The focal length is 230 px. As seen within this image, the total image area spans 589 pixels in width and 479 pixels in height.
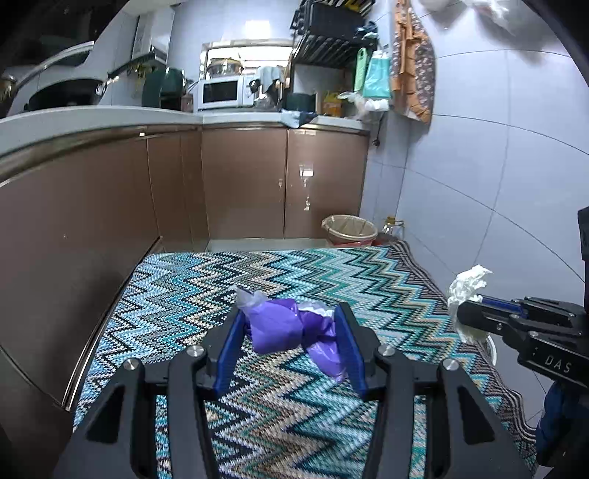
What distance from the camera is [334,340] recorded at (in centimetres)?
11.2

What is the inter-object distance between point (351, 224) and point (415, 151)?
1.736ft

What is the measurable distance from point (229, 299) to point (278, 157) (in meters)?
0.939

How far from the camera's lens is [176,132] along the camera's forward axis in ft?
2.200

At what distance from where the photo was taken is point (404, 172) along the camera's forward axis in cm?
103.2

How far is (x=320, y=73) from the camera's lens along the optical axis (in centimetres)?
131.4

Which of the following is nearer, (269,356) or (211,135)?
(269,356)

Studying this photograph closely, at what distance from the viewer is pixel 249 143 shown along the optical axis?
105.1 cm

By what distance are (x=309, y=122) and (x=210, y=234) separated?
2.751 ft

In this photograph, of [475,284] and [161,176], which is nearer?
[475,284]

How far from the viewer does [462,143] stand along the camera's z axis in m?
0.603

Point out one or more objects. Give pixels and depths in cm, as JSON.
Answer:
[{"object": "zigzag-patterned cloth", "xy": [257, 279], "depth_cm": 38.7}, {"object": "crumpled purple plastic bag", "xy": [284, 326], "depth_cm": 10.1}, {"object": "tiled wall", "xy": [478, 184], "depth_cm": 57.1}, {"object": "tissue", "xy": [467, 288], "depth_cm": 13.5}]

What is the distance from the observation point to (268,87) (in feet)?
3.791

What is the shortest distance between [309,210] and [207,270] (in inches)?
37.57

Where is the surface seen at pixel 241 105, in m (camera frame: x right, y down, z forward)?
(-0.357, -1.016, 1.347)

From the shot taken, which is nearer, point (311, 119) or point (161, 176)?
point (161, 176)

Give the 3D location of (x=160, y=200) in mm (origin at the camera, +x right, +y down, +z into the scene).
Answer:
(-407, -147, 609)

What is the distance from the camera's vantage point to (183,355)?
7.1cm
